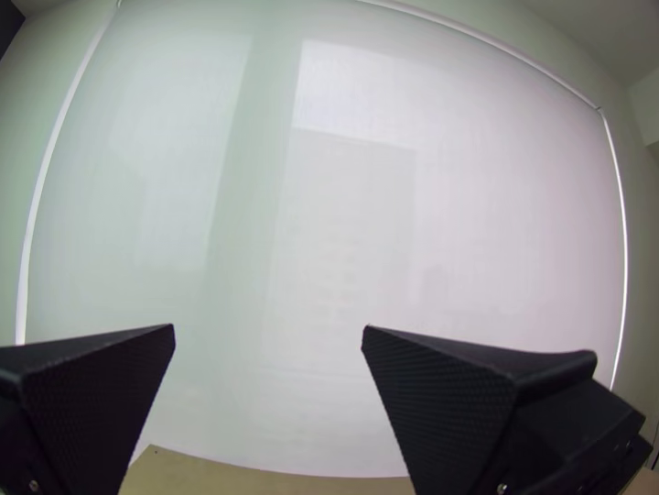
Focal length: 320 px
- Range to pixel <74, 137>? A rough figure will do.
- 22 inches.
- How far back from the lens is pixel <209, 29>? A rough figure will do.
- 25 inches.
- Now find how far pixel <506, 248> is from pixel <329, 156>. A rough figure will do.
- 18 inches.
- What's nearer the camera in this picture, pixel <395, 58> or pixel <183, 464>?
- Pixel <183, 464>.
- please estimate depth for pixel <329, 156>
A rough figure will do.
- 25 inches.
